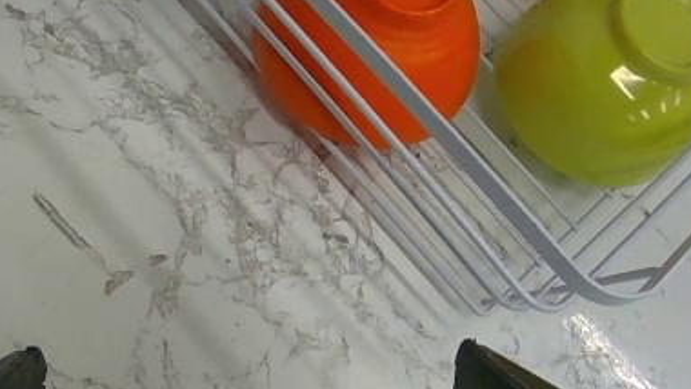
Q1. Tell me whether the jaws would still fall short of the yellow-green bowl at (x=611, y=73) once pushed 10 cm along their axis.
A1. yes

Q2. How distant is the red-orange bowl at (x=371, y=26) from the gripper fingertips (cm)? Tell me briefly.
A2. 20.9 cm, roughly.

Q3. Looking at the gripper, is the yellow-green bowl at (x=611, y=73) off to its left or its right? Tell me briefly.
A3. From what I can see, right.

